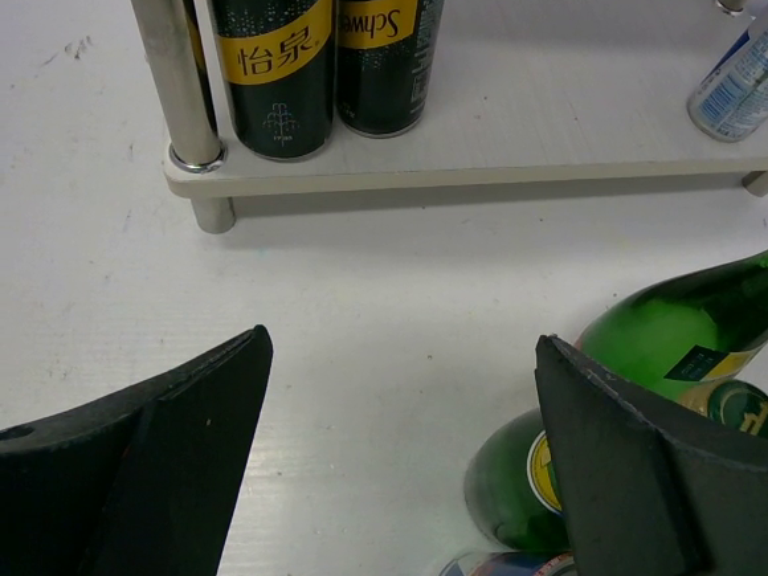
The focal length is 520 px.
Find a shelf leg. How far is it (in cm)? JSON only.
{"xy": [213, 212], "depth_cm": 32.1}
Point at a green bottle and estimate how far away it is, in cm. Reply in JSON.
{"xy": [693, 329], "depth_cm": 23.2}
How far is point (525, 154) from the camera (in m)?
0.336
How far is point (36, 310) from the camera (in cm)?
29.3
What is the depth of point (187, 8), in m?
0.207
